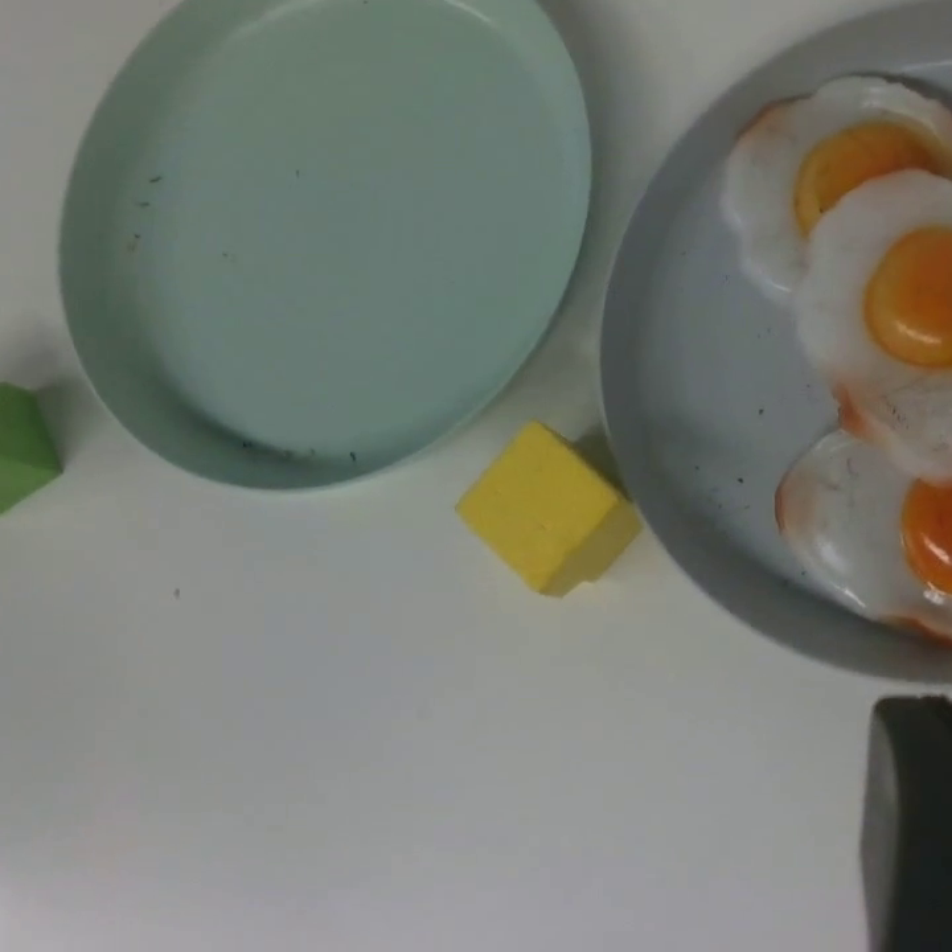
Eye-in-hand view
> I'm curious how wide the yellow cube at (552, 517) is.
Around 1.8 in, I'd say.
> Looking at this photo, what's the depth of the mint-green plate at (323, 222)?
It's roughly 15.7 in from the lens.
